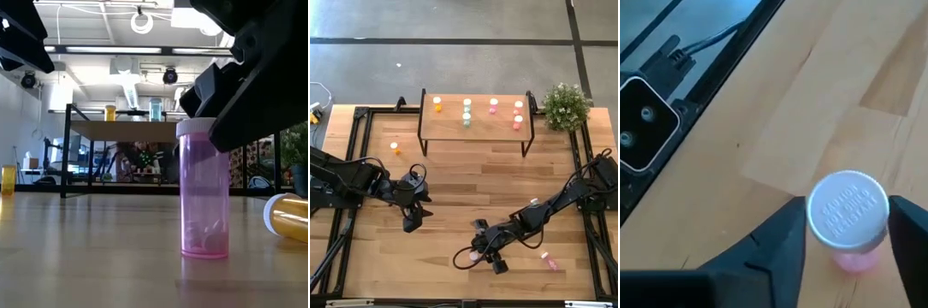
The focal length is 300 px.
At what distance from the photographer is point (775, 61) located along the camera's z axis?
0.738 ft

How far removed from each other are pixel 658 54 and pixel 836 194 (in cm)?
14.9

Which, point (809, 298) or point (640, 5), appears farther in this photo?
point (640, 5)

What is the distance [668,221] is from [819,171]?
0.297ft

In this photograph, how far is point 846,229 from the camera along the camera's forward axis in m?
0.088

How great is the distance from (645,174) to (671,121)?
0.109 feet

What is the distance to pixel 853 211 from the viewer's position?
9.0 centimetres

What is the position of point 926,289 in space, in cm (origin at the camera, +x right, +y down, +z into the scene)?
(3.9, 3.5, 7.0)

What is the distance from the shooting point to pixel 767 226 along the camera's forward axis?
0.080 metres

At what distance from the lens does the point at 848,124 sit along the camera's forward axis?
17.8 centimetres

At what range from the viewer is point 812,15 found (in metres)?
0.243

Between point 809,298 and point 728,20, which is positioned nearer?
point 809,298

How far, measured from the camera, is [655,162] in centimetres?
18.5

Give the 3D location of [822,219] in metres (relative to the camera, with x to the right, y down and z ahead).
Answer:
(0.015, 0.020, 0.091)

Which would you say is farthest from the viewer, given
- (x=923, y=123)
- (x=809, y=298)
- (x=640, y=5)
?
(x=640, y=5)

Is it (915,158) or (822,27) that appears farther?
(822,27)

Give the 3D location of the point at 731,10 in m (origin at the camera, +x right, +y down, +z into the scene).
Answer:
(-0.221, -0.778, 1.675)

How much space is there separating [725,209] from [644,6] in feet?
6.896

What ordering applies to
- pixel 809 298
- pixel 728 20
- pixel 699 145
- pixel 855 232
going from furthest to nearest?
pixel 728 20, pixel 699 145, pixel 809 298, pixel 855 232

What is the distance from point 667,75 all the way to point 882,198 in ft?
0.513

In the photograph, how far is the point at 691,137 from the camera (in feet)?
0.682

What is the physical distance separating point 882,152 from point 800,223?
9.6 cm

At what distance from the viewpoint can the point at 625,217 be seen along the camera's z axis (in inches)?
7.51
